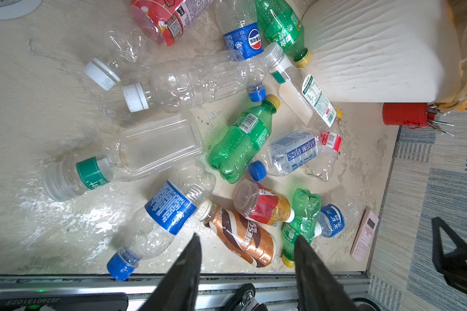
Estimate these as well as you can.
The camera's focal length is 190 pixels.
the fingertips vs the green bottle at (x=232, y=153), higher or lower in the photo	lower
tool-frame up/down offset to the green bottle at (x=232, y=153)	65 mm down
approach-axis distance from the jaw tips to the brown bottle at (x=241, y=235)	146 mm
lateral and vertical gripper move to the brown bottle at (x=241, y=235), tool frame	6 mm left / 184 mm down
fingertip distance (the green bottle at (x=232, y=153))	199 mm
